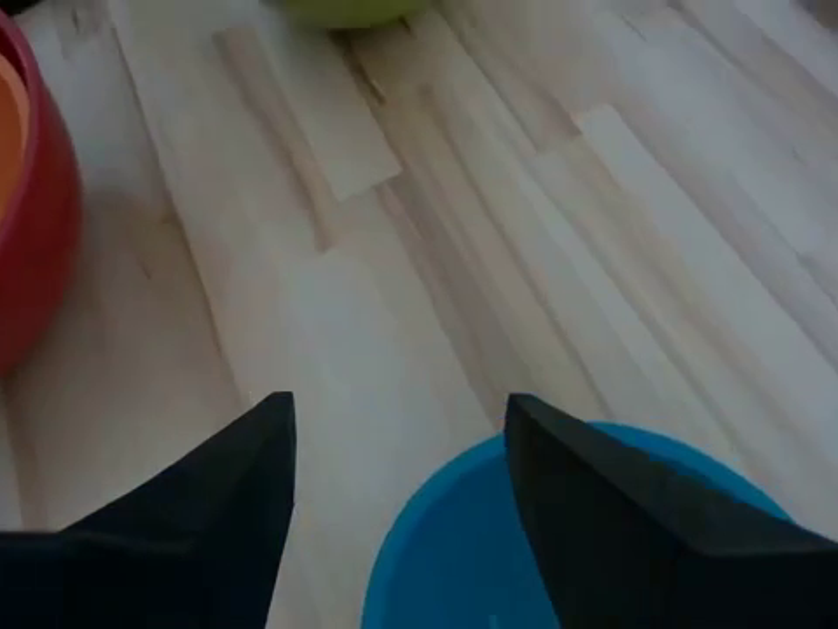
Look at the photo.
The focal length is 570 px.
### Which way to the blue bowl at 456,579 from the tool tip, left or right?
Right.

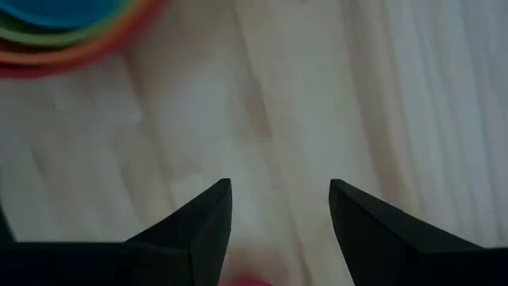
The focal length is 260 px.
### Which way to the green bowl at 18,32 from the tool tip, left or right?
Left.

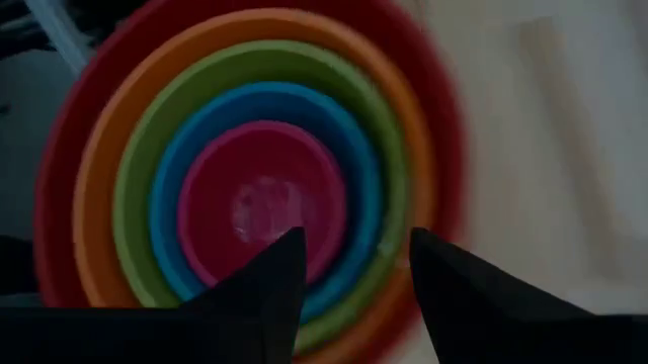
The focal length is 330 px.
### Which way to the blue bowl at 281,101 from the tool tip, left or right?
Left.

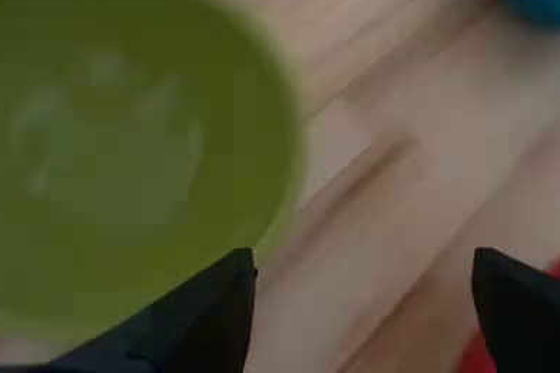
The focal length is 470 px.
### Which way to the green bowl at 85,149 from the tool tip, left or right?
Left.

